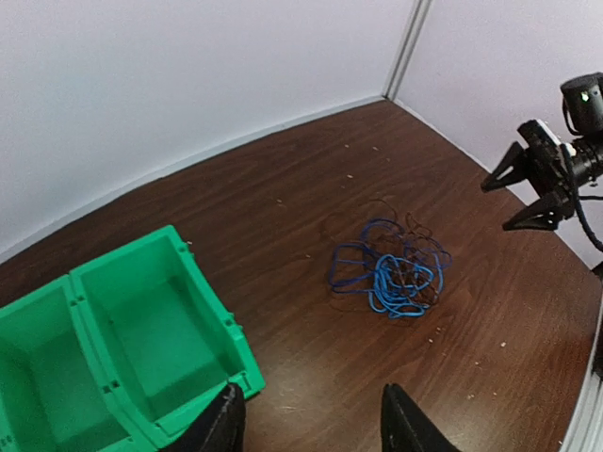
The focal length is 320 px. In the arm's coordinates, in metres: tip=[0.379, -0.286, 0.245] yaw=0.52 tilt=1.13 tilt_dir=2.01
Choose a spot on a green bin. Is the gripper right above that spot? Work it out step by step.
Green bin: pixel (168, 346)
Going straight down, the gripper lands at: (272, 438)
Offset right in the picture ≈ -0.119 m
Offset up in the picture ≈ 0.083 m
Picture right, in the arm's axes = (cos(yaw), sin(yaw)) = (cos(0.52), sin(0.52)) = (0.868, 0.497)
Picture up, in the arm's axes = (-sin(yaw), cos(yaw)) = (-0.497, 0.868)
Move = offset right · picture right + offset up · picture up = -0.119 · (0.868, 0.497) + 0.083 · (-0.497, 0.868) = (-0.145, 0.013) m
Goal = tip + move = (0.379, -0.286) + (-0.145, 0.013) = (0.234, -0.273) m
Length of the move = √((-0.145)² + 0.013²) = 0.146 m
Lined up (within 0.02 m)? 0.146 ≥ 0.02, so no
